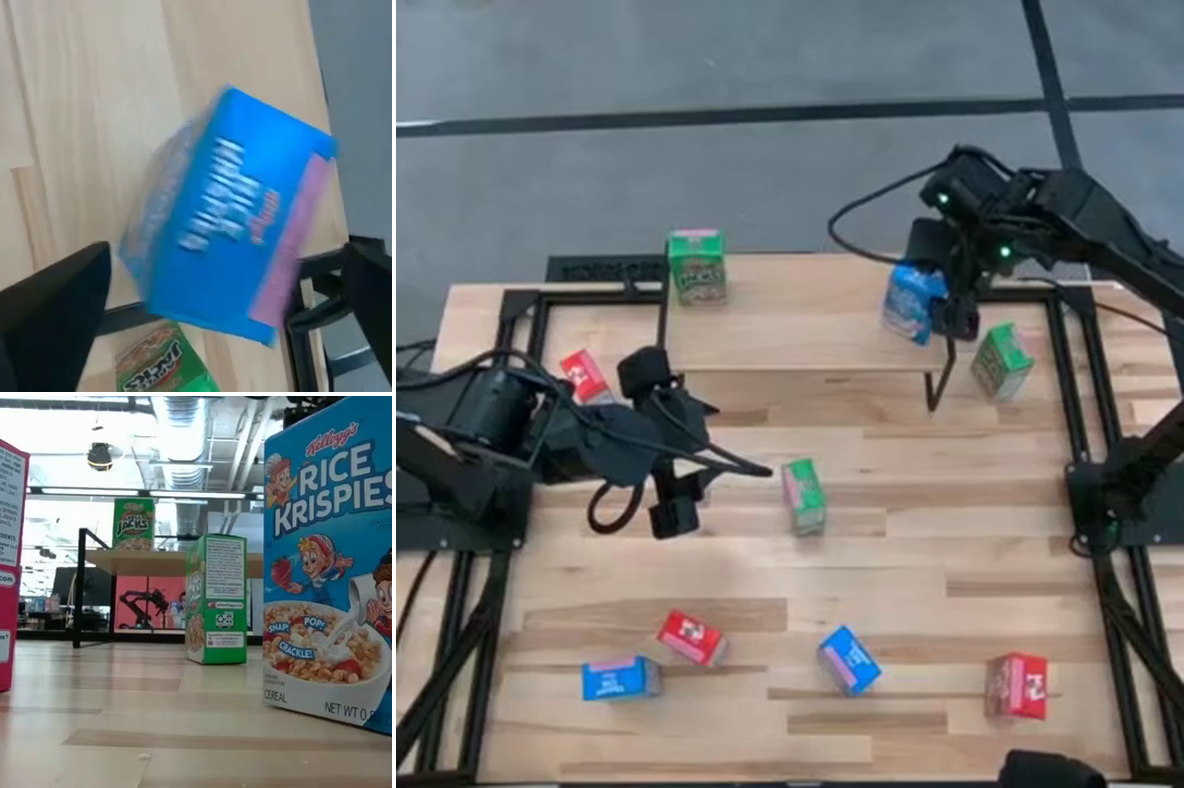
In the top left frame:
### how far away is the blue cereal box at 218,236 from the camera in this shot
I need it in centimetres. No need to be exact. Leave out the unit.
10

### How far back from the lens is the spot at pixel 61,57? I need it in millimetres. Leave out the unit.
207

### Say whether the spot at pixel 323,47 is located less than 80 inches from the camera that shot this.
yes

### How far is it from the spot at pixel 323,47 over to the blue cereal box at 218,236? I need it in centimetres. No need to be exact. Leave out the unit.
143

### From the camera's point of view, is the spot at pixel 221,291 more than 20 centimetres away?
no

